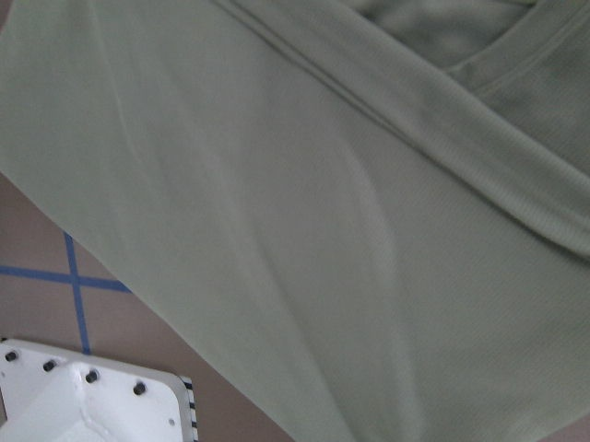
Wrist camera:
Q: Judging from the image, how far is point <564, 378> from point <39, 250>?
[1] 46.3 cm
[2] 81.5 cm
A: 1
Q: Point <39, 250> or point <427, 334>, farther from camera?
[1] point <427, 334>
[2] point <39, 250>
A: 2
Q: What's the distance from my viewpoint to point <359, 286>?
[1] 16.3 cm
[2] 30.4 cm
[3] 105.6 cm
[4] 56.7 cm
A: 2
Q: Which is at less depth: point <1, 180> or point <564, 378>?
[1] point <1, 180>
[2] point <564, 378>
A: 2
